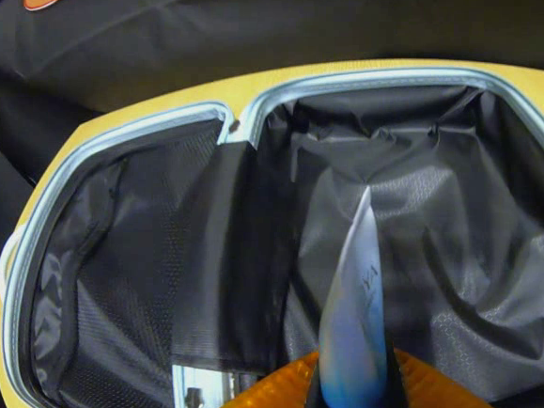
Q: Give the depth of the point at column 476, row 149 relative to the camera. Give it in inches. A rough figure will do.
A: Roughly 8 inches.
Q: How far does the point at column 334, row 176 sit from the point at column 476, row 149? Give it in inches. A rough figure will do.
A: Looks like 5 inches.
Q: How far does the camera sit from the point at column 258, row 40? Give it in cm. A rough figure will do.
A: Close to 36 centimetres.
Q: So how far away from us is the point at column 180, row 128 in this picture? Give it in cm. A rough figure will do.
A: Estimated at 26 centimetres.
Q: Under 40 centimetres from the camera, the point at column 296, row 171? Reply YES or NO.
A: YES
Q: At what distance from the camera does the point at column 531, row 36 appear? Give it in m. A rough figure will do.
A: Maybe 0.24 metres.
